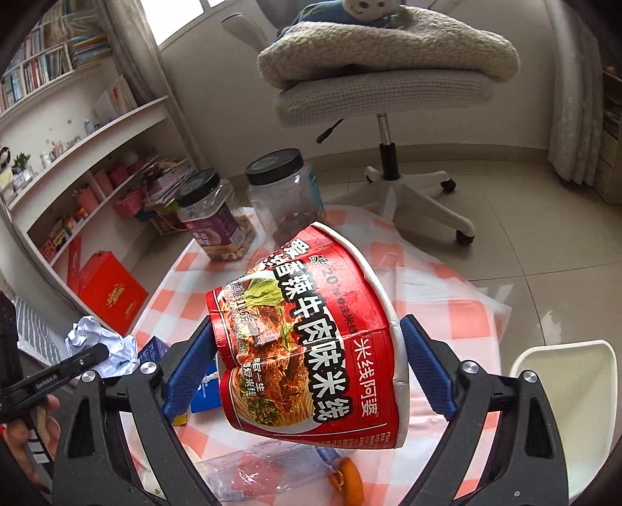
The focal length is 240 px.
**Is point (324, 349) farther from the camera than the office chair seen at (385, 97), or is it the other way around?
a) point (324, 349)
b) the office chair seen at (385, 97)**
b

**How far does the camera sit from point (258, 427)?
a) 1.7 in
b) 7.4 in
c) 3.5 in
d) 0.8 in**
c

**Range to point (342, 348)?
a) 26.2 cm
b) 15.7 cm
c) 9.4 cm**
c

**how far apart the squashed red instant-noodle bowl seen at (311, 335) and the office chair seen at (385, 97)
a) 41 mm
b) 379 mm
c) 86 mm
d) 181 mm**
b

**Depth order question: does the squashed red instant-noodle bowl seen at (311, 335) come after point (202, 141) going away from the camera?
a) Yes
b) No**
b

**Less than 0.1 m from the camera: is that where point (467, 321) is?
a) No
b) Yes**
a

